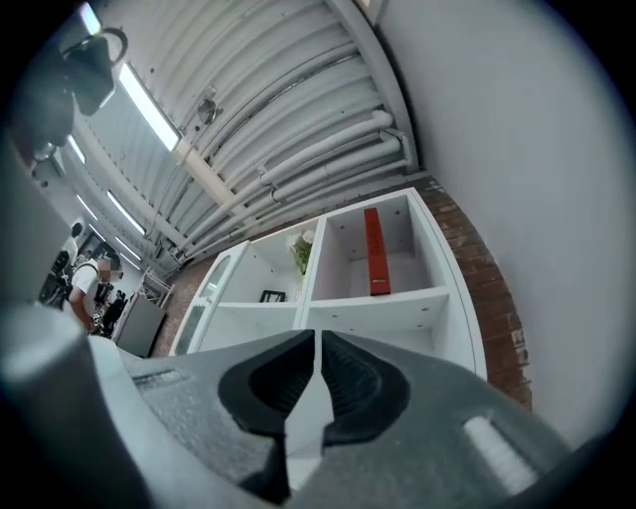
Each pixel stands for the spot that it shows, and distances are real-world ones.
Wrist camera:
Query: Distance, the point at column 212, row 240 to the point at column 280, row 300?
Result: 1.89 m
Query: How much more remote from the camera is the point at column 209, row 245 than the point at column 299, row 230?
Result: 1.42 m
Query: What's the depth of the point at column 280, row 300 in this frame?
Result: 0.68 m
Query: Is the point at column 274, row 291 more distant from the camera than 0.9 m? Answer yes or no.
Result: no
Query: Report the point-to-point distance between the point at column 197, row 250 and the point at column 195, row 195.
Result: 0.92 m
Query: From where this photo was taken, how far away is the point at column 212, row 240?
Result: 1.91 m
Query: Along the camera's depth axis, how much farther is the point at column 197, row 250 than the point at column 195, row 195?
Result: 0.31 m
